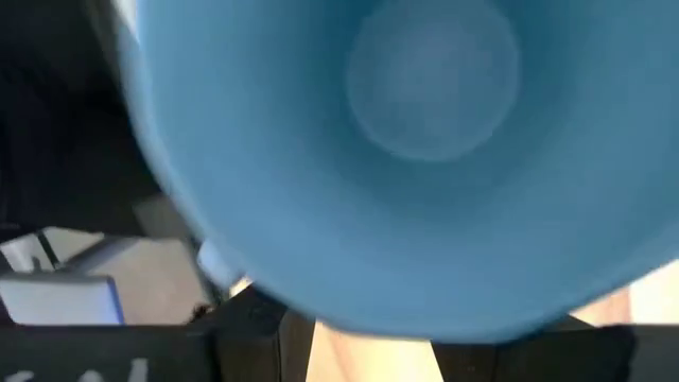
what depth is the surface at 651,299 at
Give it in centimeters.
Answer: 13.0 centimeters
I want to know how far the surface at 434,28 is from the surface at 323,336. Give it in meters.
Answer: 0.157 meters
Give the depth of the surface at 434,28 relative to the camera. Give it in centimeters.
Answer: 11.6 centimeters
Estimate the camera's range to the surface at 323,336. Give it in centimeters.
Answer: 18.6 centimeters
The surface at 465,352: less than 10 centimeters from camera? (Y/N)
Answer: Y
